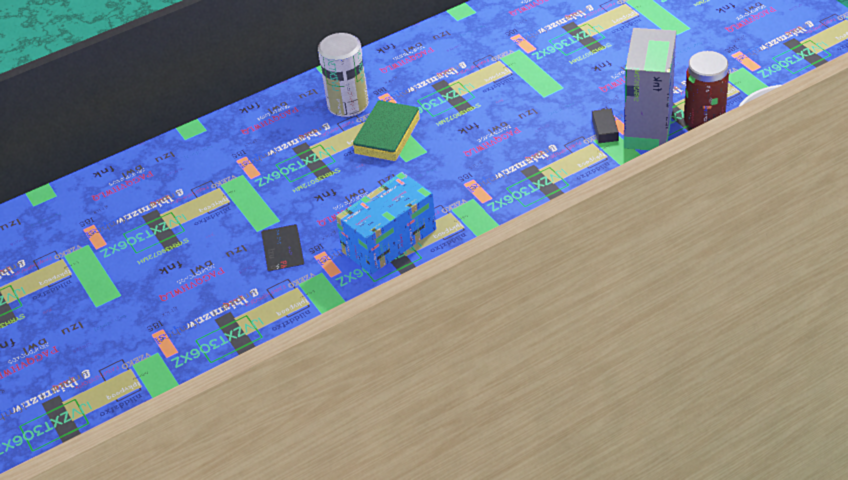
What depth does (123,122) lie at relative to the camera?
7.874 ft

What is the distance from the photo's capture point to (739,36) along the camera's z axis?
2324mm

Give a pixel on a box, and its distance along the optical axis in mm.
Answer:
(386, 222), 1977 mm

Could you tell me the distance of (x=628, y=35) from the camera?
2351mm

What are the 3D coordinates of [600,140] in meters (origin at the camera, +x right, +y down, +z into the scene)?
(0.268, -0.151, 2.162)

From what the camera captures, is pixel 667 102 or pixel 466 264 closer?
pixel 466 264

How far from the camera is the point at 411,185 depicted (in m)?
2.026

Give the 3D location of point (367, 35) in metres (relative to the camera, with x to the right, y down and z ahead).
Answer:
(-0.102, -0.370, 2.576)

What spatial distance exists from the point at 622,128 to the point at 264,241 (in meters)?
0.575

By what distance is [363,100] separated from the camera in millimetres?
2250

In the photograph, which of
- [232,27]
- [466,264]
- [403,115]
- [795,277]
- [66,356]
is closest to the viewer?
[466,264]

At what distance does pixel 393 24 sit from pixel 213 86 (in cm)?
36.0

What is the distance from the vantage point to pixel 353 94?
2.227 metres

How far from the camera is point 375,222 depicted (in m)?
1.979

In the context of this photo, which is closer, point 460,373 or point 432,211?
point 460,373

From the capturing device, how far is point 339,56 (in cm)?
217.5

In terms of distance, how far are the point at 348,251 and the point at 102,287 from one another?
0.356 m

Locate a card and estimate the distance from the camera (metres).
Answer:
(282,247), 2.063 metres

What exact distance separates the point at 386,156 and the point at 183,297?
0.387 m
